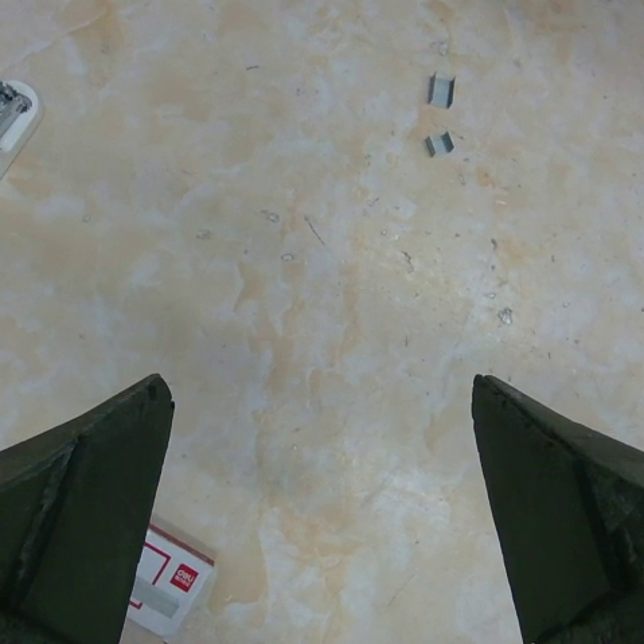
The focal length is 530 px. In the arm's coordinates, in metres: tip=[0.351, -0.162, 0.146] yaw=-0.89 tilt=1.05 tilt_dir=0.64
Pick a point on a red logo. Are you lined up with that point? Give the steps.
Red logo: at (184, 577)
Where the gripper would land, going straight down: (308, 404)
Error right in the image ≈ -0.059 m
Error up in the image ≈ -0.082 m
Image right, in the arm's axes = (cos(yaw), sin(yaw)) = (cos(-0.89), sin(-0.89)) = (0.629, -0.777)
Image up, in the arm's axes = (-sin(yaw), cos(yaw)) = (0.777, 0.629)
Move = error right × image right + error up × image up = -0.059 × (0.629, -0.777) + (-0.082) × (0.777, 0.629) = (-0.101, -0.006) m
Goal = tip + move = (0.351, -0.162) + (-0.101, -0.006) = (0.250, -0.168) m
Length of the move = √((-0.101)² + (-0.006)²) = 0.101 m
Lined up (within 0.02 m)? 0.101 ≥ 0.02, so no
